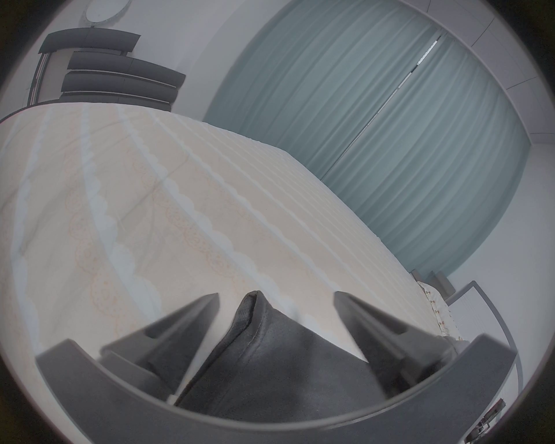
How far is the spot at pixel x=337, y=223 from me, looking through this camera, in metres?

0.43 m

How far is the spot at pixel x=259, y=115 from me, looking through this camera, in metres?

1.31 m

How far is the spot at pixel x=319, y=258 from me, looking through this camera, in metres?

0.22 m

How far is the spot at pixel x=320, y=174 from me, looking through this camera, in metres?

1.27 m

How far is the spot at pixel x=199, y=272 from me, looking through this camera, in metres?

0.10 m

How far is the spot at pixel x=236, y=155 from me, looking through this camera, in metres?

0.33 m

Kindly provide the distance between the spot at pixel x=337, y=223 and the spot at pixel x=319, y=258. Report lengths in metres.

0.24 m

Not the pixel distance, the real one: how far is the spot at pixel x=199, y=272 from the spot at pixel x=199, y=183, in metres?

0.12 m

